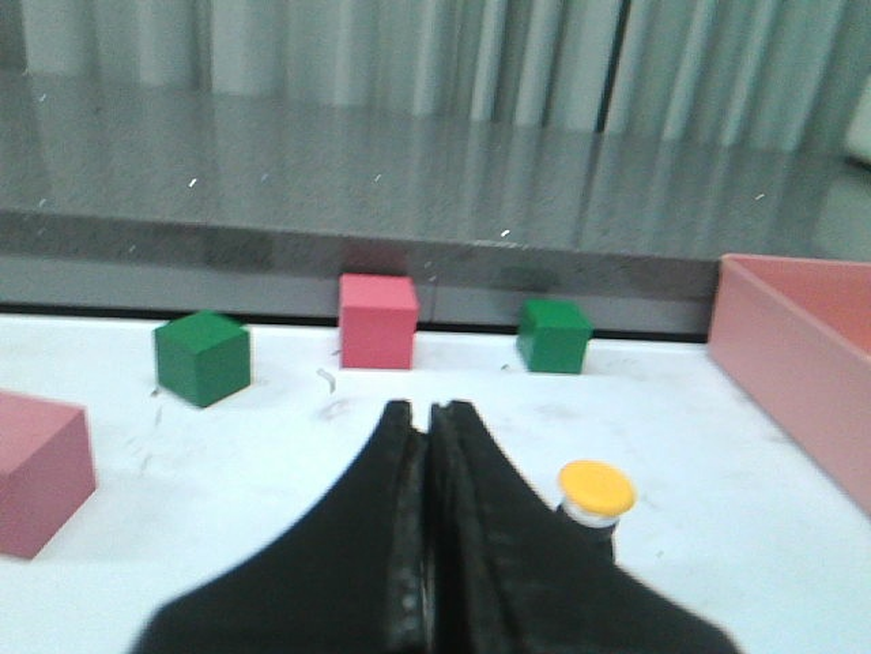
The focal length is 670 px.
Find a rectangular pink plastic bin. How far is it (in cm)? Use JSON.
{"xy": [791, 330], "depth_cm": 52.0}
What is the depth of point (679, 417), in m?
0.539
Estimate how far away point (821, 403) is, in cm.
49.2
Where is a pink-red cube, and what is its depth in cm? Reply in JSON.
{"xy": [379, 307], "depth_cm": 52.1}
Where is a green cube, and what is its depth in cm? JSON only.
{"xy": [200, 348], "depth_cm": 45.5}
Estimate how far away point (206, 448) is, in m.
0.436
